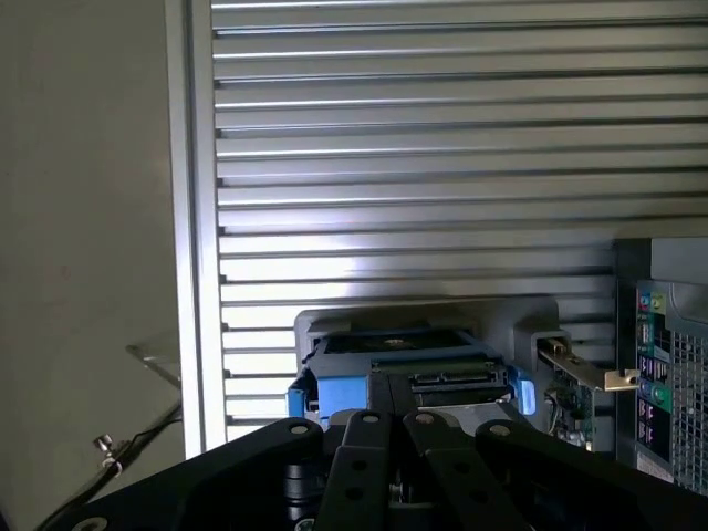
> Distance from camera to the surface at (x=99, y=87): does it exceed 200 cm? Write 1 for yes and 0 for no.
0
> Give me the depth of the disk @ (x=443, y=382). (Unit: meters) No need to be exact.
0.21 m
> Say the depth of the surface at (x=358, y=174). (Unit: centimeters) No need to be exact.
36 cm
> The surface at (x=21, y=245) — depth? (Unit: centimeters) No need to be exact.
124 cm
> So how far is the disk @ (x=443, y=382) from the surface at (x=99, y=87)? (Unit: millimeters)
1366 mm
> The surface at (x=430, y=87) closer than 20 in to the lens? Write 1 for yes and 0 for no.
1
